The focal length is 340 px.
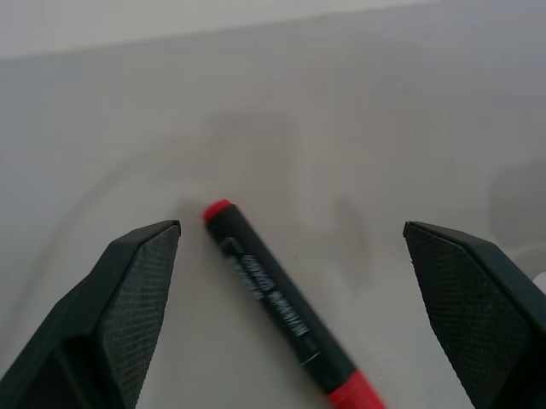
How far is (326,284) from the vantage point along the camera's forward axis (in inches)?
5.85

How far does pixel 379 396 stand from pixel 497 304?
8.8 cm

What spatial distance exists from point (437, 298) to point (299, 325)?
0.065 meters

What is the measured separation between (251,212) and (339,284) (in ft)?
0.168

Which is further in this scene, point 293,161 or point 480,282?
point 293,161

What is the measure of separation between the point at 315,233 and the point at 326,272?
18mm

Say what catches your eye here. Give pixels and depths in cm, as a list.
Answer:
- marker [278,308]: 13.8 cm

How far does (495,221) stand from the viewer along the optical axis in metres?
0.166

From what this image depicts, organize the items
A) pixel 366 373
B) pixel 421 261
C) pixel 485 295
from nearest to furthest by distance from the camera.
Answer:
pixel 485 295 → pixel 421 261 → pixel 366 373

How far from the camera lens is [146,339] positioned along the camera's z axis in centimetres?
7.5

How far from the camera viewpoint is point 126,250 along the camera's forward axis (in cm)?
7.2

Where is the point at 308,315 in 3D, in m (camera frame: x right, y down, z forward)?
(0.014, 0.045, 0.138)

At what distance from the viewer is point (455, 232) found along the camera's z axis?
8.3 centimetres

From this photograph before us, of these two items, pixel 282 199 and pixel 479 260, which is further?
pixel 282 199

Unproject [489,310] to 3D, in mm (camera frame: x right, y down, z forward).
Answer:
(42, 21, 65)

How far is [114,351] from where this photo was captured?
6.1cm

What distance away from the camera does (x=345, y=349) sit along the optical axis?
137mm

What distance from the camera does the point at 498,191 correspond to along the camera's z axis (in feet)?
0.568
